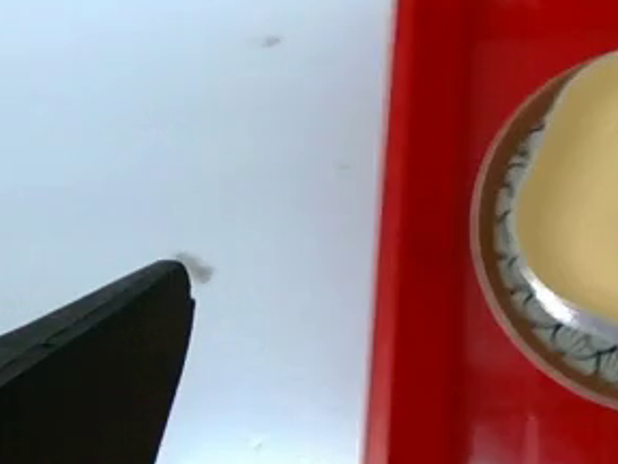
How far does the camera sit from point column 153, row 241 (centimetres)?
57.7 centimetres
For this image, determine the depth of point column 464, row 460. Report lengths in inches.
17.6 inches
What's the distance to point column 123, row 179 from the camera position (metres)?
0.605 metres
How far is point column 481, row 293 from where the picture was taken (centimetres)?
47.6 centimetres
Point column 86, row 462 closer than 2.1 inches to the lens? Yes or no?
no
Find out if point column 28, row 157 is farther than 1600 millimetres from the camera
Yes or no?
no
